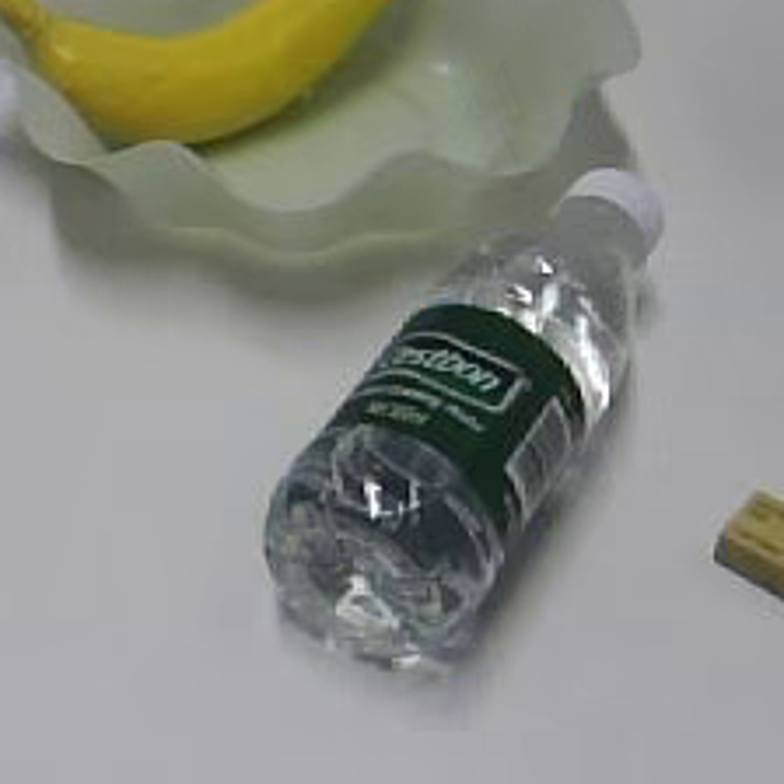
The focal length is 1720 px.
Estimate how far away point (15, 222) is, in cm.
56.9
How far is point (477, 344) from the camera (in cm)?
44.5
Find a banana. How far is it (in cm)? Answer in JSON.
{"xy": [208, 82], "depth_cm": 57.4}
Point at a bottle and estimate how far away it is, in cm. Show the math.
Position in the image: (393, 519)
Edges: (383, 351), (569, 463)
Size in the image = √((569 − 383)² + (463 − 351)²) = 217 px
Real size ≈ 5.7 cm
Depth = focal length × real size ÷ size in the image = 1720 × 5.7 ÷ 217 = 45.2 cm
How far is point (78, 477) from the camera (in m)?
0.488
